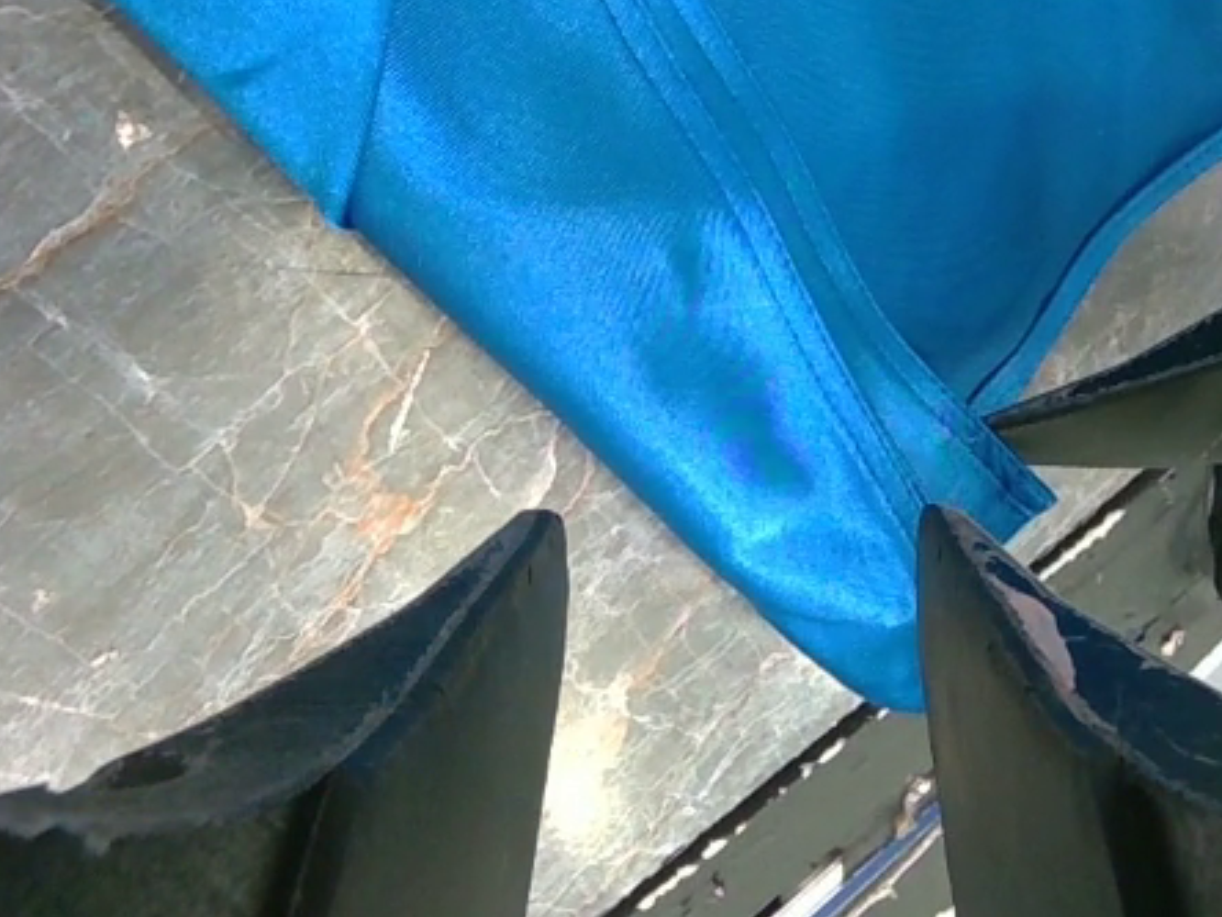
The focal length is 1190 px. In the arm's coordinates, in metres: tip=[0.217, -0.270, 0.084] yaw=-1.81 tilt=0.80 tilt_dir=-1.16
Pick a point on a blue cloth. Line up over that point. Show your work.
Blue cloth: pixel (736, 20)
Where the gripper would land: (456, 347)
Error right in the image ≈ 0.058 m
Error up in the image ≈ 0.048 m
Image right, in the arm's axes = (cos(yaw), sin(yaw)) = (cos(-1.81), sin(-1.81)) = (-0.237, -0.972)
Image up, in the arm's axes = (-sin(yaw), cos(yaw)) = (0.972, -0.237)
Move = error right * image right + error up * image up = 0.058 * (-0.237, -0.972) + 0.048 * (0.972, -0.237) = (0.033, -0.068) m
New position = tip + move = (0.217, -0.270) + (0.033, -0.068) = (0.250, -0.338) m
Distance to move = sqrt(0.033^2 + (-0.068)^2) = 0.076 m
Lined up already (within 0.02 m)? 0.076 >= 0.02, so no
